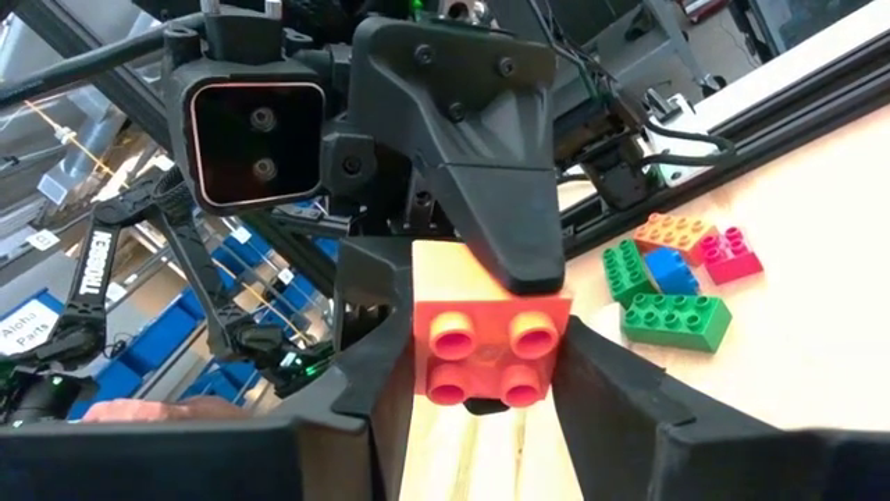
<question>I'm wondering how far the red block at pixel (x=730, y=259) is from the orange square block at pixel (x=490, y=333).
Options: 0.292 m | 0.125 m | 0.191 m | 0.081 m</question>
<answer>0.292 m</answer>
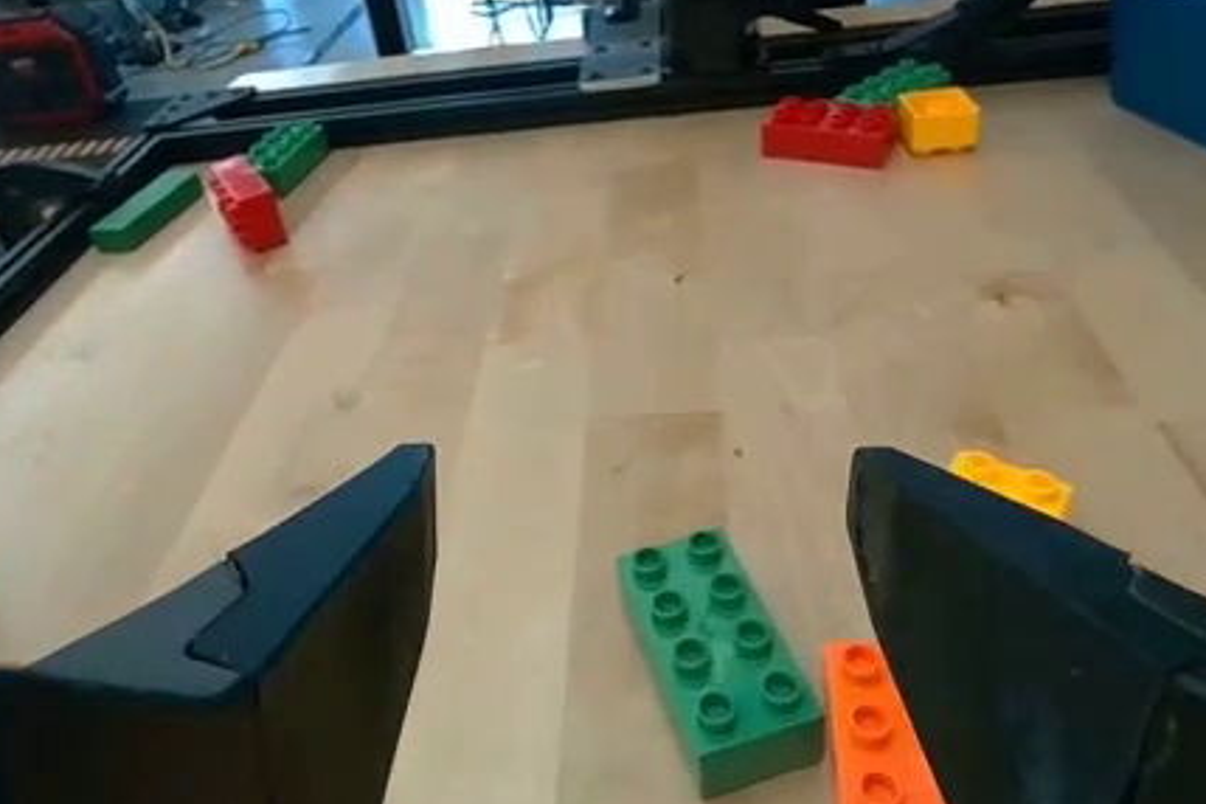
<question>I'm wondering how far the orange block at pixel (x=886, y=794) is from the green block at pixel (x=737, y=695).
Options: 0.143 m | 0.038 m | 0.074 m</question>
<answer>0.038 m</answer>
